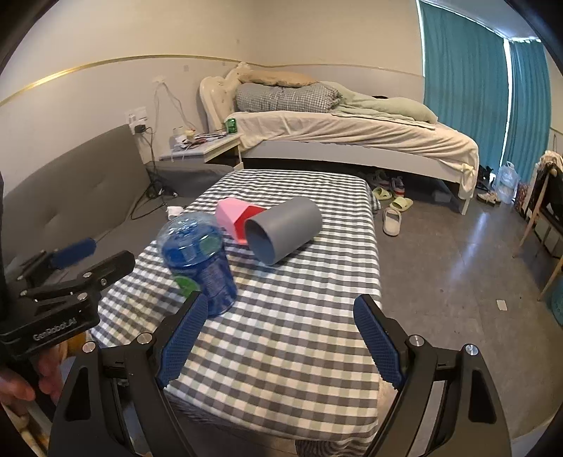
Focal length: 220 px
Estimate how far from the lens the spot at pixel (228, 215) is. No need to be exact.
Around 0.3 meters

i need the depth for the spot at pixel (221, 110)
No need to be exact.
Around 1.5 meters

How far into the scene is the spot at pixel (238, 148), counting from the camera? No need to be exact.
Around 1.5 meters

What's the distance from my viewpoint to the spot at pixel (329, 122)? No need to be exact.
Around 1.3 meters

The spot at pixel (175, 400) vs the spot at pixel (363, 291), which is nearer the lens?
The spot at pixel (175, 400)

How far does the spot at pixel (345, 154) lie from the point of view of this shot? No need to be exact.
Around 1.4 meters

